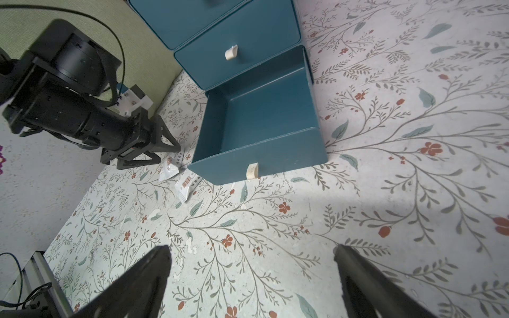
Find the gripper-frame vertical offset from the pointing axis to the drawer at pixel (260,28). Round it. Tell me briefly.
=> You'd move 12cm up.
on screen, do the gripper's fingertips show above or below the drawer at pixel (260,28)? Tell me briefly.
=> The gripper's fingertips appear below the drawer at pixel (260,28) in the picture.
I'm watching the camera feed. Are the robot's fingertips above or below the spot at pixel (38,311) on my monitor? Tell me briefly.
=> The robot's fingertips appear above the spot at pixel (38,311) in the image.
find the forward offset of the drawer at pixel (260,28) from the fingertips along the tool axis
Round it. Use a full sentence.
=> In the pointing direction, the distance still to close between the jaws and the drawer at pixel (260,28) is 23cm.
